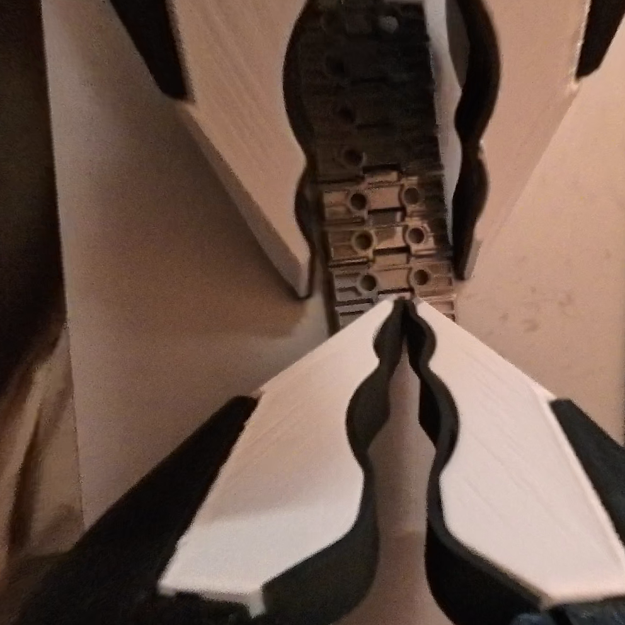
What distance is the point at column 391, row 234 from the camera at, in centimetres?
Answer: 15.4cm
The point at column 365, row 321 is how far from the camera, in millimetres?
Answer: 121mm
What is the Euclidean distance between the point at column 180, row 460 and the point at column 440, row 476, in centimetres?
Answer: 4.2cm
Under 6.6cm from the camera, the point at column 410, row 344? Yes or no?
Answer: no
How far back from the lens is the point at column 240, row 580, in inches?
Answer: 2.6in
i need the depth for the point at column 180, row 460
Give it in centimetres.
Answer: 8.7cm
